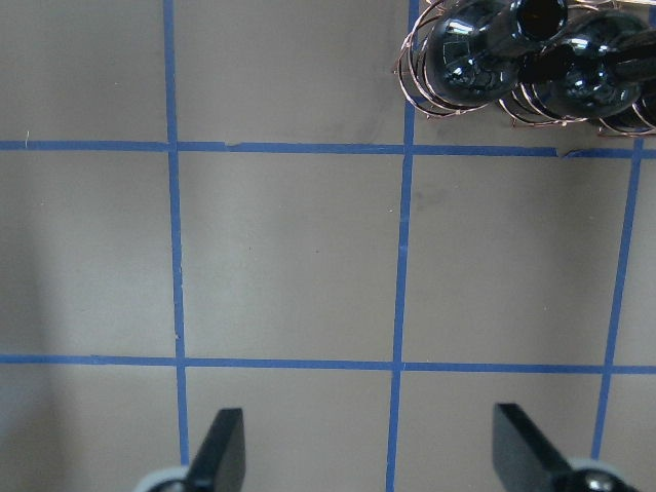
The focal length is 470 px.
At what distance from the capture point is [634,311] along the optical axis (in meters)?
0.52

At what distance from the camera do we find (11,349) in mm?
543

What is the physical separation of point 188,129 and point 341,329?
268 millimetres

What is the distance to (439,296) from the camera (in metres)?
0.52

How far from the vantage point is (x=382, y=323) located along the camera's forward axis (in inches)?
20.70

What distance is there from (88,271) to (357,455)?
1.214 feet

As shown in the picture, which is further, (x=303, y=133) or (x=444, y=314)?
(x=444, y=314)

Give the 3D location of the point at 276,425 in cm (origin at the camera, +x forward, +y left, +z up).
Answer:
(55.3, 6.0, -20.9)

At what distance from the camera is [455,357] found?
1.745ft

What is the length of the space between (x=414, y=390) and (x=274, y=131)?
32.6 centimetres

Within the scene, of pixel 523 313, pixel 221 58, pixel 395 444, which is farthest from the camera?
pixel 395 444

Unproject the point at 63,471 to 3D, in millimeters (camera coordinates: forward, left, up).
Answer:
(572, 318, -271)

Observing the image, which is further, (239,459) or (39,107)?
(39,107)

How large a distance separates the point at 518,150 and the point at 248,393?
39.8 centimetres

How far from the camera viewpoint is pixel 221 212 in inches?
19.92

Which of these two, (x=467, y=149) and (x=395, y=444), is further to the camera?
(x=395, y=444)

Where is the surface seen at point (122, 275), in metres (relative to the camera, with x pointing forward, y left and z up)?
(0.522, 0.225, -0.033)

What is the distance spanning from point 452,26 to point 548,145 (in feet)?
0.75

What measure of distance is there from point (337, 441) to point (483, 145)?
1.214ft

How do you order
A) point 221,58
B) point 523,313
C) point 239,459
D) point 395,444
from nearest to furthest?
point 239,459, point 221,58, point 523,313, point 395,444

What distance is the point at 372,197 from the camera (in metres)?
0.50

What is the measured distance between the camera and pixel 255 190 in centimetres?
50.1

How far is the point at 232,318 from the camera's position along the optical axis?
52.9 centimetres
